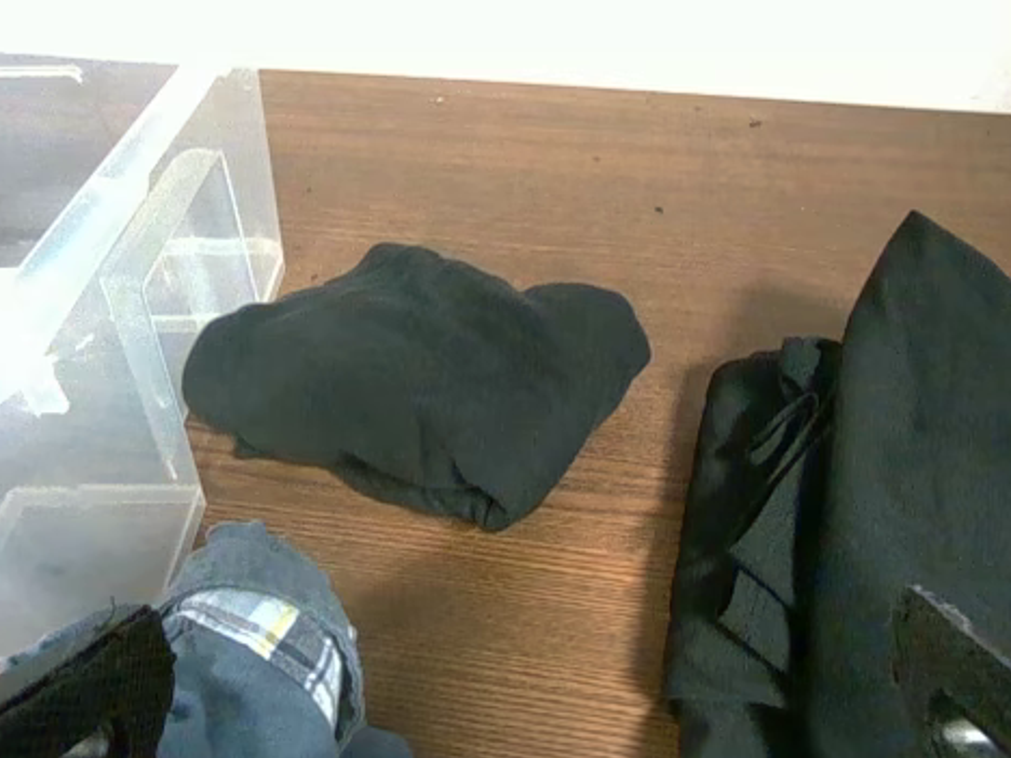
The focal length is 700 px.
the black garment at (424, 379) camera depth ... 26.9 cm.
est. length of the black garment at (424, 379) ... 15.6 cm.
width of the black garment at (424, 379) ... 10.9 cm.
